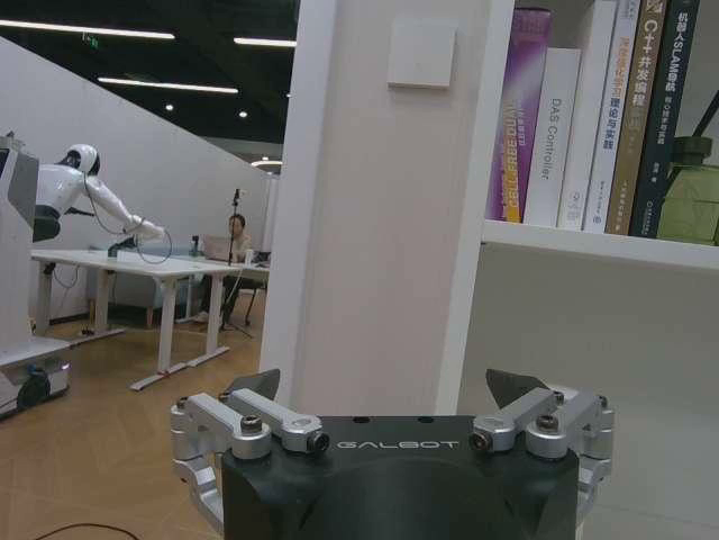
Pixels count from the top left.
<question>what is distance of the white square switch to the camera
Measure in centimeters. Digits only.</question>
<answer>60</answer>
